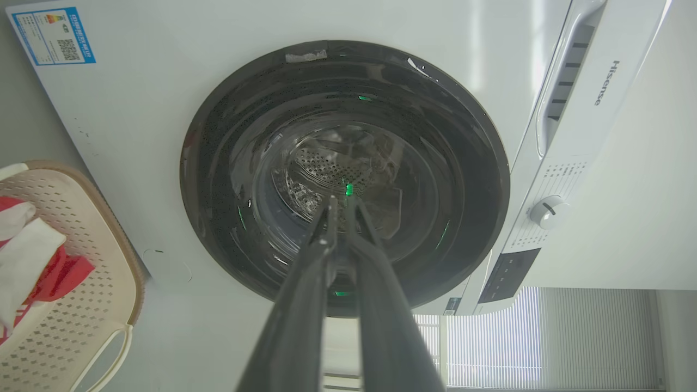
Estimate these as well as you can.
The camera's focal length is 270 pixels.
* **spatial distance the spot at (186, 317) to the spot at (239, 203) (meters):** 0.50
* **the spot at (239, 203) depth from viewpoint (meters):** 0.45
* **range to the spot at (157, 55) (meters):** 0.35
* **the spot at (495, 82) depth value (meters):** 0.33
